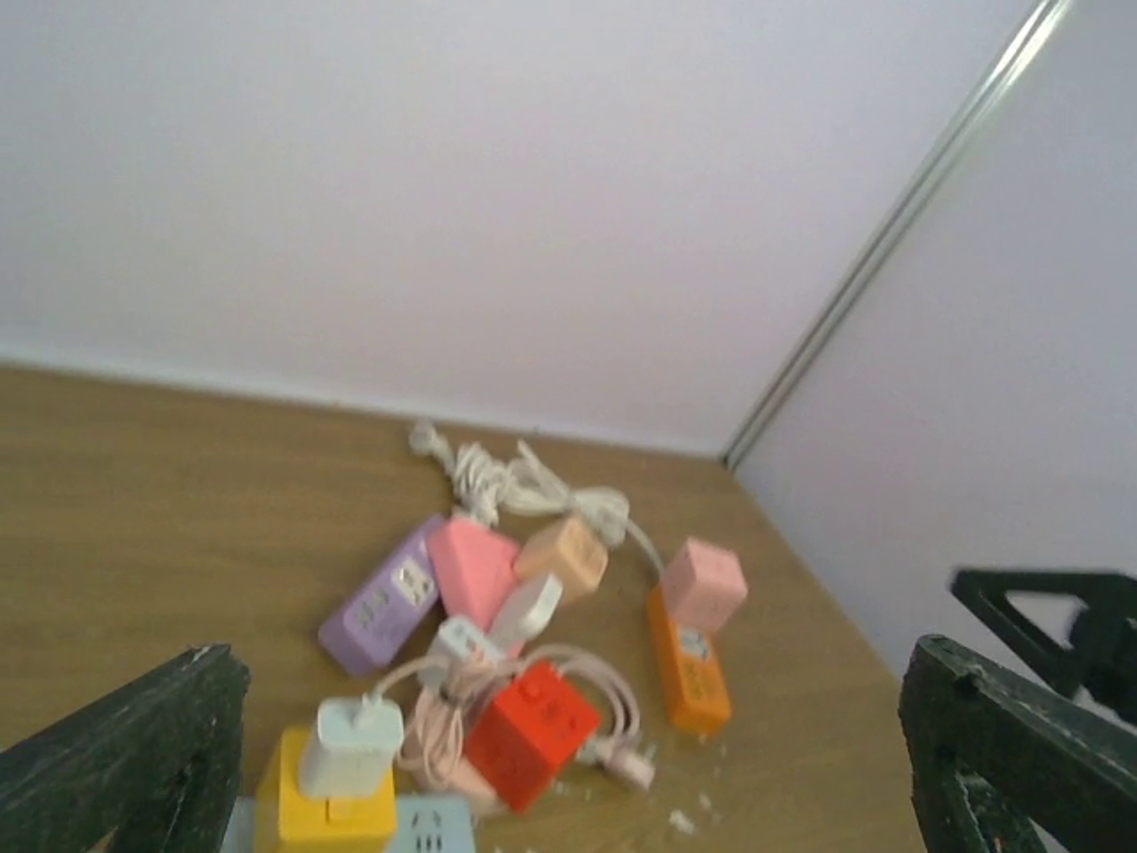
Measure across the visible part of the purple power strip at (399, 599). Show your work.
Real span ≈ 5.1 cm
Endpoints: (373, 573), (420, 619)
Apparent span = √((420 − 373)² + (619 − 573)²) = 66 px
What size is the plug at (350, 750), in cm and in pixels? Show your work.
Real span ≈ 5.0 cm
Endpoints: (350, 699), (350, 797)
Apparent span = 797 − 699 = 98 px
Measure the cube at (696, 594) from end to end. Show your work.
Real span ≈ 9.0 cm
Endpoints: (676, 621), (730, 551)
Apparent span = √((730 − 676)² + (621 − 551)²) = 88 px
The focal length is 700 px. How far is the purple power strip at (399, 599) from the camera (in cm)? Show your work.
Distance = focal length × real span ÷ apparent span = 700 × 5.1 ÷ 66 = 54.1 cm
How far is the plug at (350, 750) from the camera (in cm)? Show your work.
Distance = focal length × real span ÷ apparent span = 700 × 5.0 ÷ 98 = 35.7 cm
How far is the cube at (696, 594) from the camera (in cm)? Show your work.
Distance = focal length × real span ÷ apparent span = 700 × 9.0 ÷ 88 = 71.6 cm
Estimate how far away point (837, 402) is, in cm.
101.3
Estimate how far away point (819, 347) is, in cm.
104.1
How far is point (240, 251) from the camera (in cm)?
64.5
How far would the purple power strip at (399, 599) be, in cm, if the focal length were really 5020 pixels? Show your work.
Distance = focal length × real span ÷ apparent span = 5020 × 5.1 ÷ 66 = 387.9 cm
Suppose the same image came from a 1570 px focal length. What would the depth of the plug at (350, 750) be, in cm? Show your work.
Distance = focal length × real span ÷ apparent span = 1570 × 5.0 ÷ 98 = 80.1 cm
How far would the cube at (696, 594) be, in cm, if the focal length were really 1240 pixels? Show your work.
Distance = focal length × real span ÷ apparent span = 1240 × 9.0 ÷ 88 = 126.8 cm
